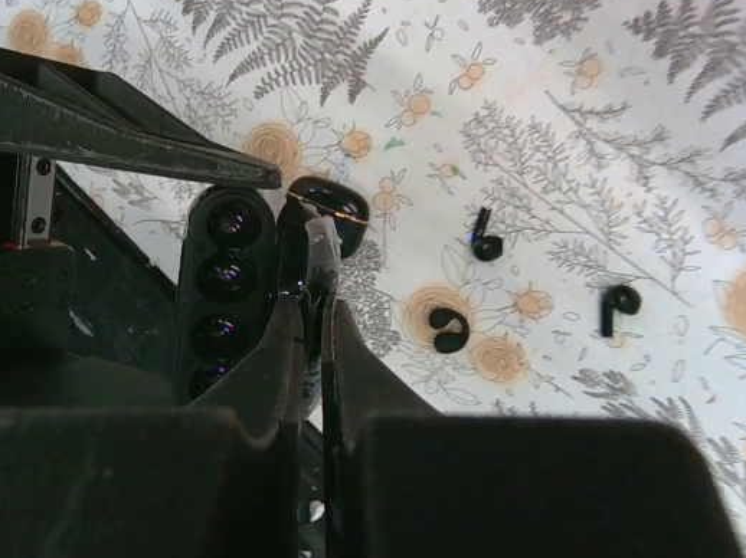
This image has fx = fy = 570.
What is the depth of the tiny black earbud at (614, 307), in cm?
30.4
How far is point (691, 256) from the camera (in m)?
0.297
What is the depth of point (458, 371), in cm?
33.8
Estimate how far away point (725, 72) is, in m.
0.287
